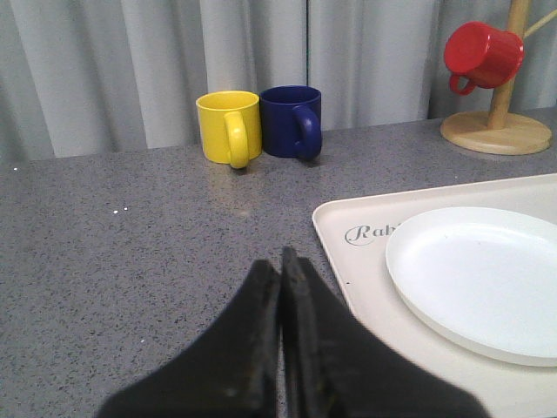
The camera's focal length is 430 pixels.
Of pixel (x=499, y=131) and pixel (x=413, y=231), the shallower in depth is pixel (x=413, y=231).
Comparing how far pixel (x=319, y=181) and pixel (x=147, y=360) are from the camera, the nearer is pixel (x=147, y=360).
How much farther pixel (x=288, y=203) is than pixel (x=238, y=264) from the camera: 4 inches.
